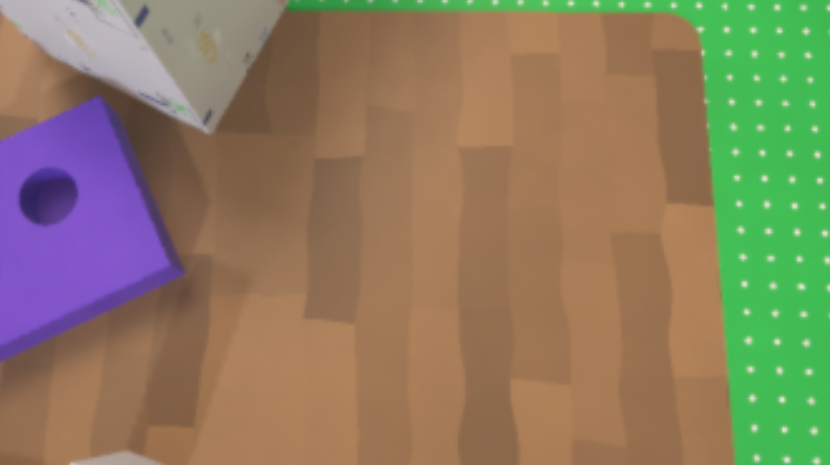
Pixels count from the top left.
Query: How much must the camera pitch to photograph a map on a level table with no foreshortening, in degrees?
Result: 11°.
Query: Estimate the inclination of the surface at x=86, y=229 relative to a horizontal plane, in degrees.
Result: 0°.
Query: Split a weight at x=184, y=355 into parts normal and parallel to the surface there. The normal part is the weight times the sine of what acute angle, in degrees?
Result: 90°.
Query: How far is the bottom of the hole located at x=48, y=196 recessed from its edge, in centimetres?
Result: 1.9 cm.
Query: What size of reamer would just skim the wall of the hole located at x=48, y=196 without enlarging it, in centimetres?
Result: 2.6 cm.
